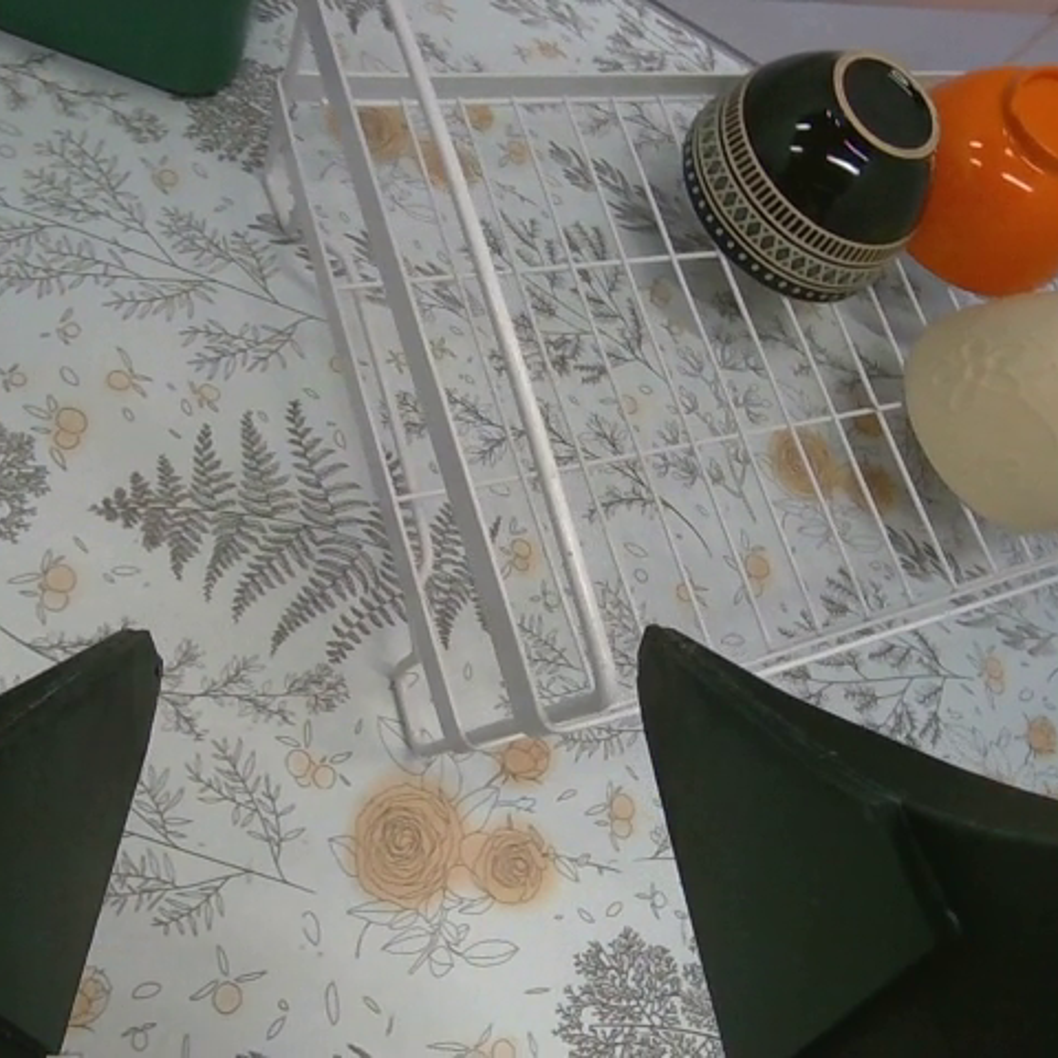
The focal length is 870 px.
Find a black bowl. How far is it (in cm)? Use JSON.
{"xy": [807, 166], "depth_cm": 34.5}
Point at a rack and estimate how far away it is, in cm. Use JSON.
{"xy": [620, 439], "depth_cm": 38.8}
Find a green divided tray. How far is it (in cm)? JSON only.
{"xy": [179, 45], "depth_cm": 34.2}
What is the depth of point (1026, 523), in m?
0.370
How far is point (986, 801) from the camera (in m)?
0.077
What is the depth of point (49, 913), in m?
0.105
